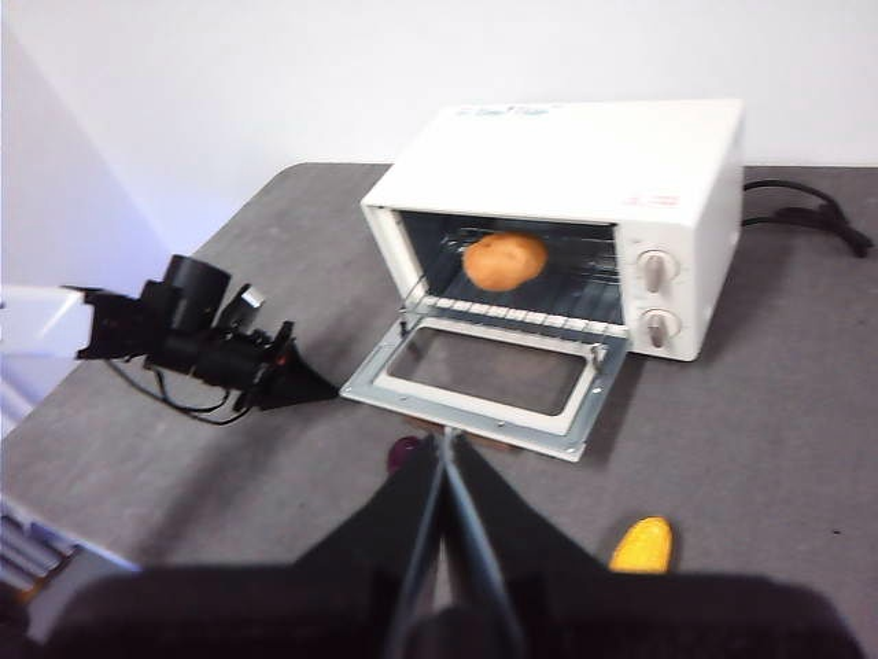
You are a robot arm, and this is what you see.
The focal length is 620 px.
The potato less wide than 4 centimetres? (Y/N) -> N
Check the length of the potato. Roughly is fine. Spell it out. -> Nine centimetres
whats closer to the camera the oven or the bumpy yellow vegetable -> The bumpy yellow vegetable
